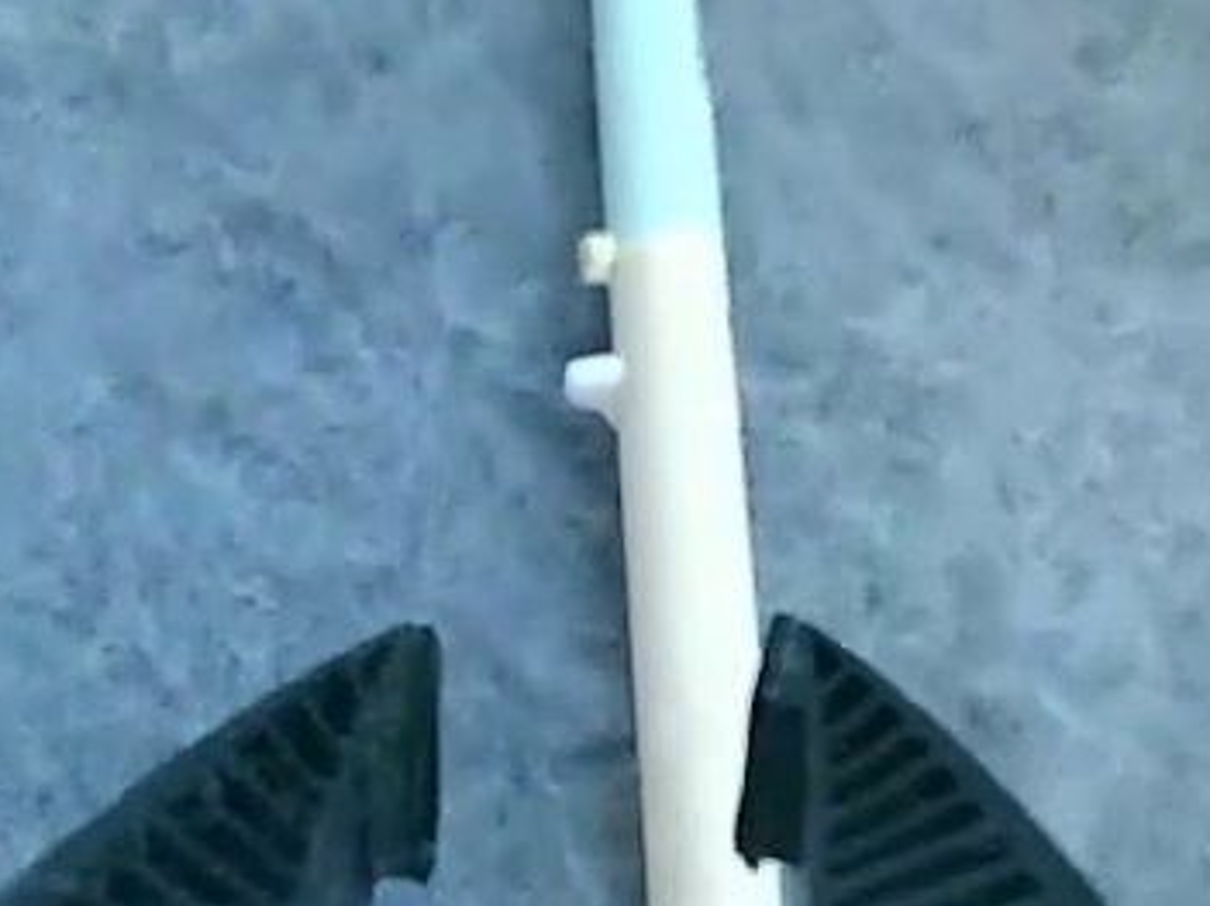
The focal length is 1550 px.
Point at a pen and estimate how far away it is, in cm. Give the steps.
Pixel: (656, 235)
Opposite edges: (603, 417), (741, 405)
Apparent size = sqrt((741 - 603)**2 + (417 - 405)**2) = 139 px
Actual size ~ 1.4 cm
Distance from the camera = focal length * actual size / apparent size = 1550 * 1.4 / 139 = 15.6 cm
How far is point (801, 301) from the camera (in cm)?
16.4
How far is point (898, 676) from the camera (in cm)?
15.4
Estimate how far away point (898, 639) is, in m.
0.155
